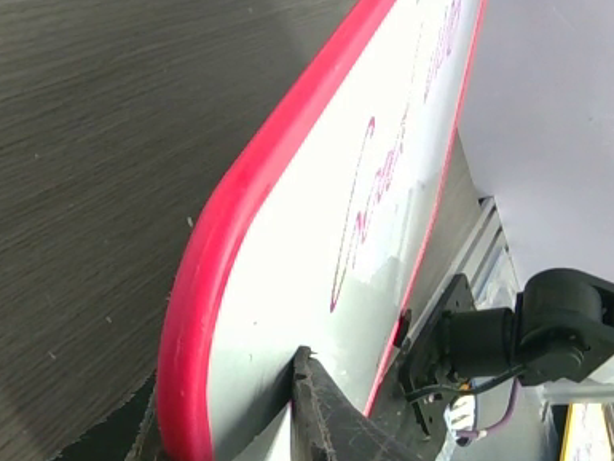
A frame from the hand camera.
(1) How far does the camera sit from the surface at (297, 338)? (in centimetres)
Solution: Around 13.9 centimetres.
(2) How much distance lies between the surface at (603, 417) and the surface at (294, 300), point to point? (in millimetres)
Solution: Somewhere around 1182 millimetres.
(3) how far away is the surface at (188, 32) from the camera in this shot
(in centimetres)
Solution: Depth: 37.1 centimetres.
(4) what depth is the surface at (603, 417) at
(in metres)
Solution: The surface at (603, 417) sits about 1.134 metres away.
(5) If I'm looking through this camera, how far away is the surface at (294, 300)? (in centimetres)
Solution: Maybe 12.7 centimetres.
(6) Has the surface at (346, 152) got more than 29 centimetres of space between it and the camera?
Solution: no
